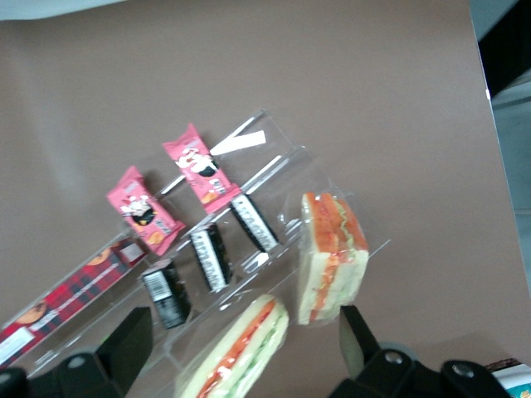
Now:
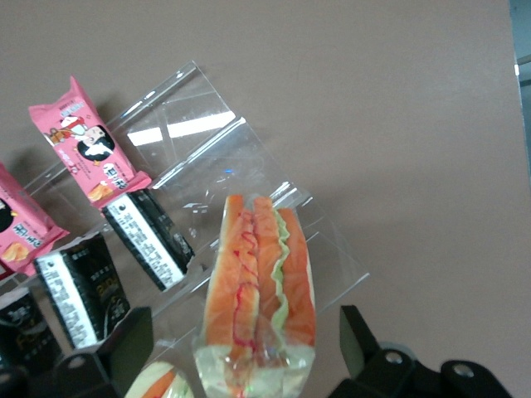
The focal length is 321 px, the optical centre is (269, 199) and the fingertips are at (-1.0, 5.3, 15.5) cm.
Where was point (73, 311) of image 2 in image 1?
[211, 266]
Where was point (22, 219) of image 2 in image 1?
[160, 216]
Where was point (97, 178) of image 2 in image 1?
[207, 188]
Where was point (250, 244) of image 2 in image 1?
[325, 215]
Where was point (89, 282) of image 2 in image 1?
[217, 249]
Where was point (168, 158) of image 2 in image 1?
[247, 174]
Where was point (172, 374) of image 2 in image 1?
[274, 301]
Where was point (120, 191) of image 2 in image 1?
[221, 196]
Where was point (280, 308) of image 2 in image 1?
[349, 239]
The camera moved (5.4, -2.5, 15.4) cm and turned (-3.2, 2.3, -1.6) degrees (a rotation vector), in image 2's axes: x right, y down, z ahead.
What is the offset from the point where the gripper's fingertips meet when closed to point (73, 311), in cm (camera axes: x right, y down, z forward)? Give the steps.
Match in image 1: (211, 266)
Lens distortion: small
Corrected for the turn = (211, 266) rotated by (3.2, -2.3, 1.6) degrees = (197, 246)
Shift in x = 197 - 73 = 124 px
Pixels from centre = 197 - 269 = -72 px
Depth = (focal length * move right - pixels from centre * move ahead) / shift = (321 * 5.4 - (-72) * 15.4) / 124 = (1733.4 - (-1108.8)) / 124 = 2842.2 / 124 = 22.9 cm
Right of the camera: about -14.2 cm
Down from the camera: about 8.1 cm
Offset = (right, down, depth) - fingertips = (-14.2, 8.1, 22.9) - (-1.0, 5.3, 15.5) = (-13.2, 2.8, 7.4) cm
Would the fingertips close on that exact spot? no
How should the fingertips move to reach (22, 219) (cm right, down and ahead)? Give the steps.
Match in image 1: (160, 216)
Lens distortion: small
Corrected for the turn = (160, 216) rotated by (3.2, -2.3, 1.6) degrees = (145, 195)
Shift in x = 145 - 22 = 123 px
Pixels from centre = 145 - 269 = -124 px
Depth = (focal length * move right - pixels from centre * move ahead) / shift = (321 * 5.4 - (-124) * 15.4) / 123 = (1733.4 - (-1909.6)) / 123 = 3643 / 123 = 29.6 cm
Right of the camera: about -23.0 cm
Down from the camera: about 1.9 cm
Offset = (right, down, depth) - fingertips = (-23.0, 1.9, 29.6) - (-1.0, 5.3, 15.5) = (-22.0, -3.4, 14.1) cm
Would the fingertips close on that exact spot? no
